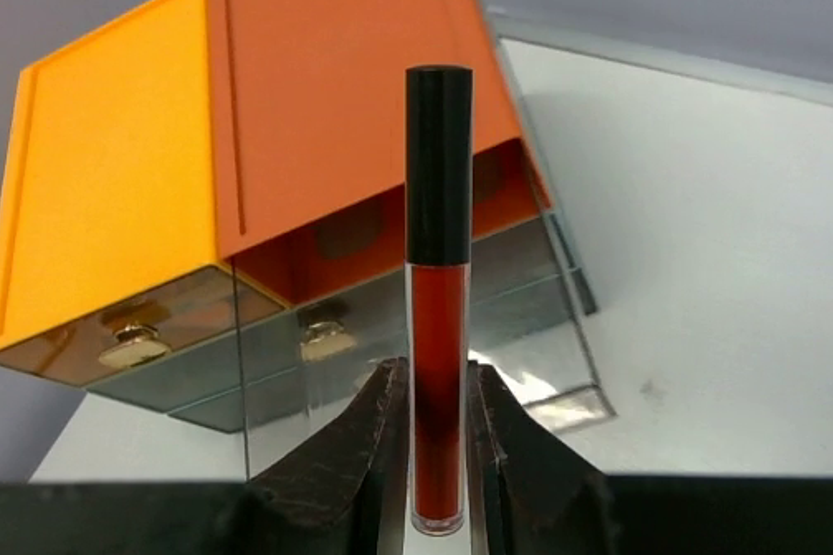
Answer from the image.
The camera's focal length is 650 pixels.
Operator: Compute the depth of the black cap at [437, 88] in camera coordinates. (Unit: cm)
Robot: That's 11.2 centimeters.
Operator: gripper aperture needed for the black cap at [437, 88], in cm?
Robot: Maybe 1.1 centimeters.
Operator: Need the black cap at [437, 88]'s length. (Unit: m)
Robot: Around 0.035 meters, longest side.
